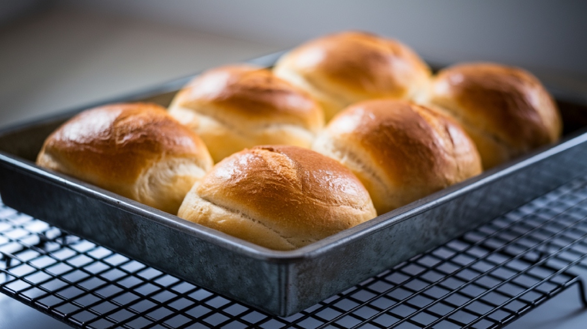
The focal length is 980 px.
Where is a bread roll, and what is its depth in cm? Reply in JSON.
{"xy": [278, 197], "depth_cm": 47.1}
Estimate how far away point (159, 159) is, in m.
0.524
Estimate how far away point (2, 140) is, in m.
0.560
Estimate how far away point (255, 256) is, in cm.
42.2
